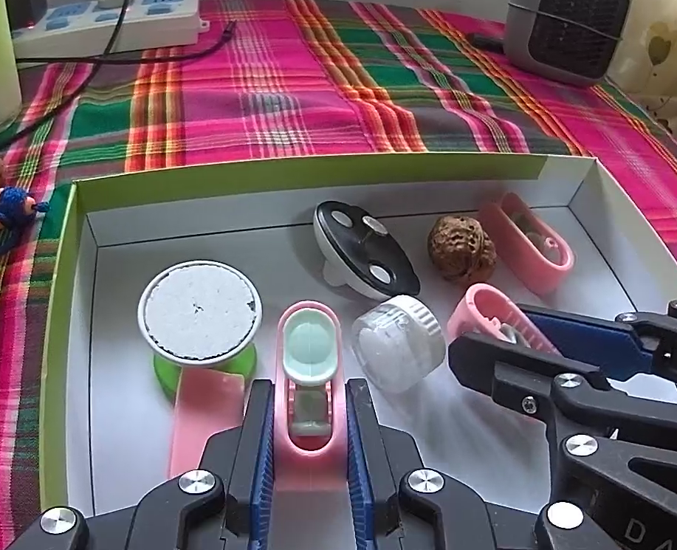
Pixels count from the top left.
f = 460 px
* **distance from camera to the point at <244, 62> (cm):** 28.4
* **sensor-to-point at <607, 331> distance (cm):** 12.8
* **distance from camera to the point at <272, 91> (cm):** 26.0
* **distance camera to the point at <485, 113> (cm):** 28.6
* **3D dist the point at <497, 82> to the point at <67, 223> (cm):** 32.8
* **sensor-to-point at <67, 223> distance (cm):** 12.6
* **lens-to-point at <497, 82> distance (cm):** 33.0
* **range the point at <485, 113> to the point at <256, 112> (cm):** 15.5
